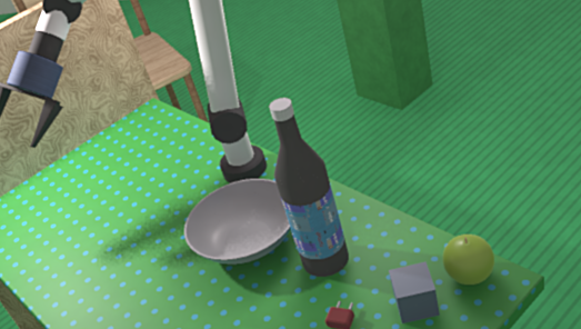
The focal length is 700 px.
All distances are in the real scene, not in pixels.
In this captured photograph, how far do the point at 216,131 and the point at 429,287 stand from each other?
0.492 metres

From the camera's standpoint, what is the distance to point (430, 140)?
99.14 inches

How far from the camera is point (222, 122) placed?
1241 mm

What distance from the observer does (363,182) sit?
7.946 ft

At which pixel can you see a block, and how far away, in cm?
[414, 292], 95.3 cm

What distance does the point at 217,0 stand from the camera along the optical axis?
3.711ft

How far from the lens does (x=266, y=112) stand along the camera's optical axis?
2927mm

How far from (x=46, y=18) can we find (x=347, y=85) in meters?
1.855

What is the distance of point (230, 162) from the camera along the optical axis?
1320mm

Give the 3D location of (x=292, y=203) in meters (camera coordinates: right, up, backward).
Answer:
(0.003, -0.057, -1.004)

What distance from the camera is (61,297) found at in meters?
1.196

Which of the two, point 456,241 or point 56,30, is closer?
point 456,241

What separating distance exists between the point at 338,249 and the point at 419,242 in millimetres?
133

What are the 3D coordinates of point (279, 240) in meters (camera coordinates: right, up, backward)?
(-0.018, -0.121, -1.112)

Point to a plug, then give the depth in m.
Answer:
(340, 317), 0.997 m

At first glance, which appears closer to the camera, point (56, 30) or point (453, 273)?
point (453, 273)

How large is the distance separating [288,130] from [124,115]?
79.3 centimetres

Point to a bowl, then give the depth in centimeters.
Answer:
(238, 222), 123.2 centimeters

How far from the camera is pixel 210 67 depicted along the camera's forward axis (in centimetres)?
119.1
